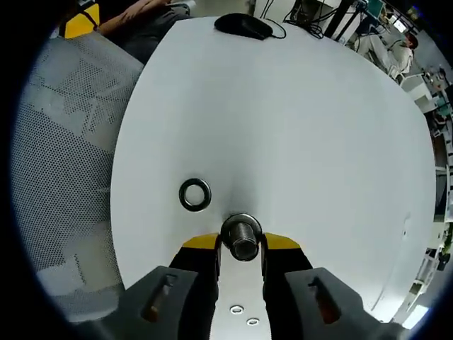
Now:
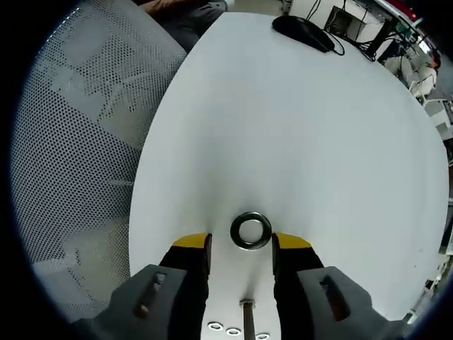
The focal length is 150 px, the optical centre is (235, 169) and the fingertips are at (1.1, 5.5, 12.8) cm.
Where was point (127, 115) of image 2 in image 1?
[108, 127]
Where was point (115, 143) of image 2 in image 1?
[100, 154]
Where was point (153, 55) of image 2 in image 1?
[119, 72]
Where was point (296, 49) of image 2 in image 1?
[237, 43]
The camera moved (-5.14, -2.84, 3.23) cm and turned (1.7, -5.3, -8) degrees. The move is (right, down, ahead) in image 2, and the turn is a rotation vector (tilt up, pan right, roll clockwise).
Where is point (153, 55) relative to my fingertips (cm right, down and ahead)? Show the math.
Same point in image 1: (119, 72)
Lens distortion: too large to triangulate
Depth by eye ≈ 13.3 cm
Right of the camera ≈ -10.8 cm
Down from the camera ≈ -15.2 cm
From the fingertips = (right, down, depth) - fingertips = (-10.8, -15.2, 13.3) - (1.1, 5.5, 12.8) = (-11.9, -20.7, 0.5) cm
If I closed now, would that point be between the fingertips? no
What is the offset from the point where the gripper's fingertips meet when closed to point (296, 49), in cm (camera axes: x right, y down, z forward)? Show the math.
Same point in image 1: (237, 43)
Lens distortion: too large to triangulate
Depth by eye ≈ 16.1 cm
Right of the camera ≈ 9.6 cm
Down from the camera ≈ -18.5 cm
From the fingertips = (right, down, depth) - fingertips = (9.6, -18.5, 16.1) - (1.1, 5.5, 12.8) = (8.5, -24.0, 3.3) cm
If I closed now, would that point be between the fingertips? no
